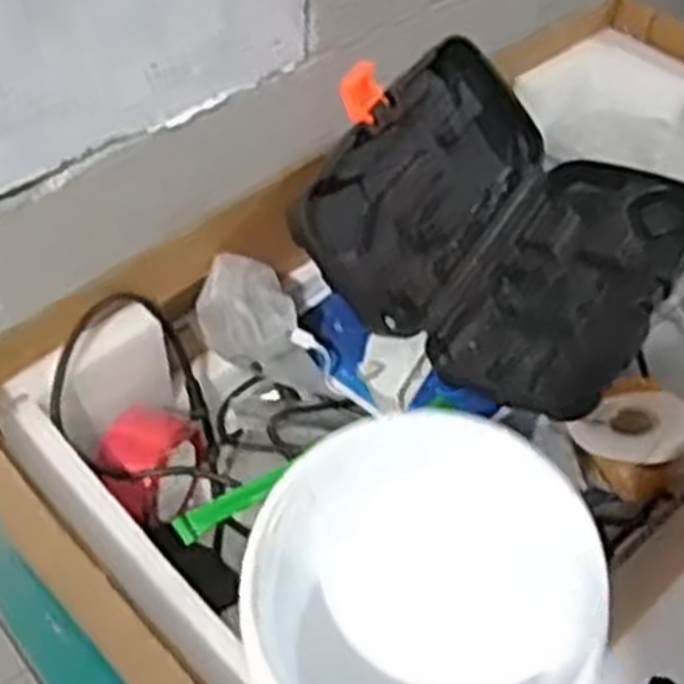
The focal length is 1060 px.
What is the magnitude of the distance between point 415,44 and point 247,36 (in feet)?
0.56

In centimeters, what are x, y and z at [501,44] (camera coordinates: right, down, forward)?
(14.3, -26.8, 93.8)

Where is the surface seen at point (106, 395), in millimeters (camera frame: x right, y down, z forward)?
(-169, 37, 776)

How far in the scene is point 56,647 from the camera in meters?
0.77

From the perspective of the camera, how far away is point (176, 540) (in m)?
0.64

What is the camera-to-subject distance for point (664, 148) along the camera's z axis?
2.939 feet

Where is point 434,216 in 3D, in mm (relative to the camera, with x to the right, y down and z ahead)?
(75, -101, 848)

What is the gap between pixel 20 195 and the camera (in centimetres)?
72.3

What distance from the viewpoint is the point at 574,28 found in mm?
990

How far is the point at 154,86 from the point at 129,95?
0.02m

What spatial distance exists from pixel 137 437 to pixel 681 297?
45.9 centimetres

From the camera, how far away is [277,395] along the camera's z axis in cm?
83.5

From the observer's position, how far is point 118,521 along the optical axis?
0.64 meters

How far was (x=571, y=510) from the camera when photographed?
1.246 ft

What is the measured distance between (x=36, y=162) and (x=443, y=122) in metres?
0.33

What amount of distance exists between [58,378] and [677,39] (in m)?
0.65

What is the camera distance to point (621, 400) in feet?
2.71
